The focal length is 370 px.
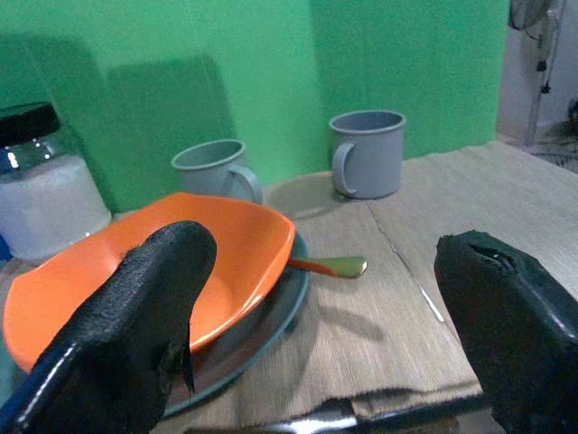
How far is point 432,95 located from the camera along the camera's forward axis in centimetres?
47.0

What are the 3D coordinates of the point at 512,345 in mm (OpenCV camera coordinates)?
(41, 24, 69)

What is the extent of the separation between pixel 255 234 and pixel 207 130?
0.729 ft

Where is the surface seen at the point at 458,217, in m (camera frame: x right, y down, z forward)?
(0.165, -0.001, 0.368)

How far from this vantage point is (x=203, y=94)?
43.9 centimetres

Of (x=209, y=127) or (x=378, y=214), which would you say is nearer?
(x=378, y=214)

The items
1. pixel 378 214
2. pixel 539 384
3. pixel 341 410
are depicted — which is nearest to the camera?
pixel 539 384

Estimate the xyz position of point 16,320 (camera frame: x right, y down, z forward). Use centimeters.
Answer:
(-17.4, 6.4, 23.5)

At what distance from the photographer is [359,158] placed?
39.4 cm

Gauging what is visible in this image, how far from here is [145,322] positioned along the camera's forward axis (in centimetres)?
6.5

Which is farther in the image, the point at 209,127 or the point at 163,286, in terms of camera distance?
the point at 209,127

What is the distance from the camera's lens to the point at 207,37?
1.349 ft

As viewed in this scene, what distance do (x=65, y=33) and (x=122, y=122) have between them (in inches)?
4.08

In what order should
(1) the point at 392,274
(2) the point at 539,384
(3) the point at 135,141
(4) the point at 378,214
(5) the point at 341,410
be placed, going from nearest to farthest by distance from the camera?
(2) the point at 539,384, (5) the point at 341,410, (1) the point at 392,274, (4) the point at 378,214, (3) the point at 135,141

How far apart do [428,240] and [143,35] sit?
0.368 meters

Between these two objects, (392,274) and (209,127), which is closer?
(392,274)

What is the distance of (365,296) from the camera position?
0.943 ft

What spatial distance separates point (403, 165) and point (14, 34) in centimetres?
46.6

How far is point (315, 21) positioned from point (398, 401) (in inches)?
15.17

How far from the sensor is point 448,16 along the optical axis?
0.426 m

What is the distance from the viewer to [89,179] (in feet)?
1.400

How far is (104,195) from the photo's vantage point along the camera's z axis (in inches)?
18.92

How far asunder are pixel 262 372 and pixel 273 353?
16 mm
